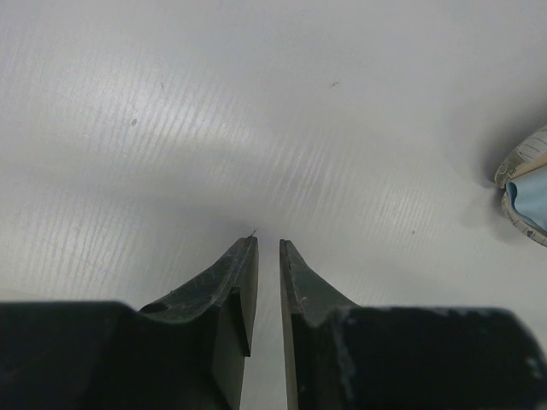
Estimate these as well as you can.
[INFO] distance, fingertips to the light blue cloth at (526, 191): 20 cm
